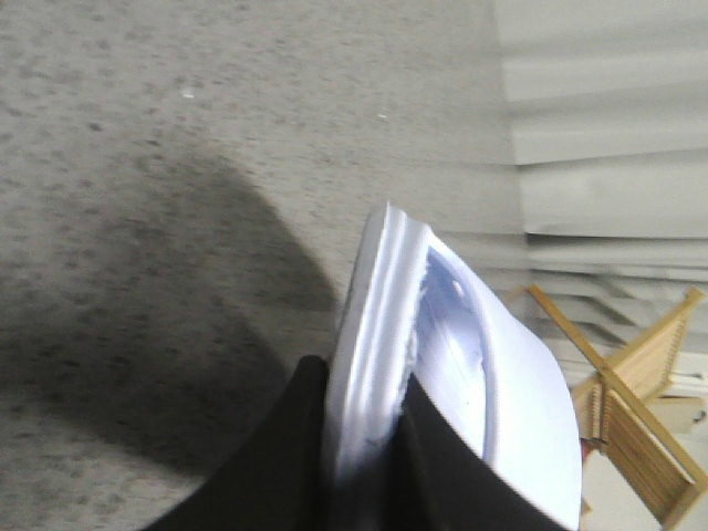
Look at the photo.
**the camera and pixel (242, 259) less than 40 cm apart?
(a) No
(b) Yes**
(b) Yes

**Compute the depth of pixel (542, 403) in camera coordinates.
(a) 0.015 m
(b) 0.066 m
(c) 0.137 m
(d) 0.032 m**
(c) 0.137 m

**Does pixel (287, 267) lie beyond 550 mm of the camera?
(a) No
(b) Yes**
(a) No

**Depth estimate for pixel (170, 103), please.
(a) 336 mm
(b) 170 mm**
(b) 170 mm

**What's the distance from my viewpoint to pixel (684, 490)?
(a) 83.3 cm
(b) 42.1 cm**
(a) 83.3 cm

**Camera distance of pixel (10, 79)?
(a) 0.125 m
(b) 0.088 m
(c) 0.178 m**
(a) 0.125 m

